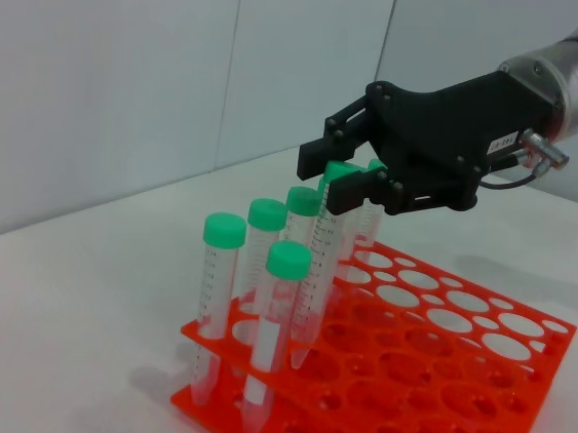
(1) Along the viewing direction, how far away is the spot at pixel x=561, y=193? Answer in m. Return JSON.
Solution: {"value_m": 0.918}
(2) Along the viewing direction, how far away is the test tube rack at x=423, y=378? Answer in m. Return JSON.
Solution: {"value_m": 0.335}
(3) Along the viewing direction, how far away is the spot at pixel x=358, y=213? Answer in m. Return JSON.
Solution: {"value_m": 0.433}
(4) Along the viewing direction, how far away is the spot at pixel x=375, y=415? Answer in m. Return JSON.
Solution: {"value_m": 0.300}
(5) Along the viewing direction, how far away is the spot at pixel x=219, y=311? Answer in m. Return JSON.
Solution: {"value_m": 0.319}
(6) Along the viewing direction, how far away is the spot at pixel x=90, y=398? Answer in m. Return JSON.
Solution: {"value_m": 0.341}
